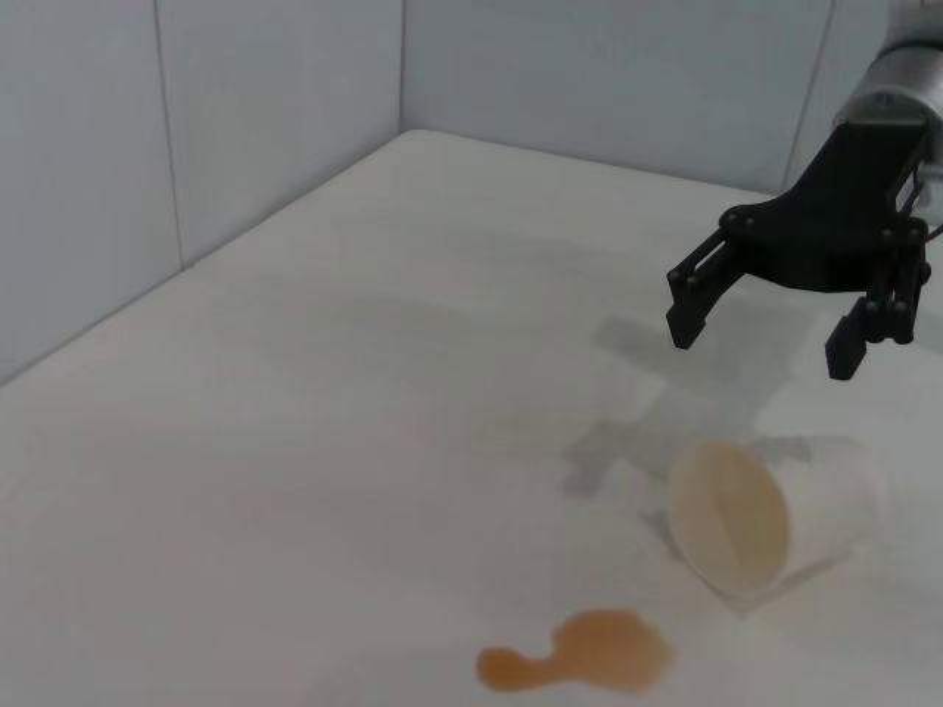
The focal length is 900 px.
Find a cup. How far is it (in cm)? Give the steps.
Position in the image: (766, 516)
Edge pixels: (668, 525), (884, 510)
Size in the image = sqrt((884 - 668)**2 + (525 - 510)**2) = 217 px
Real size ~ 10.1 cm
Depth = focal length * real size / size in the image = 900 * 10.1 / 217 = 41.9 cm
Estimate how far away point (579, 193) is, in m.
0.857
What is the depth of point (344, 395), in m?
0.534
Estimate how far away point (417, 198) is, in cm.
80.9
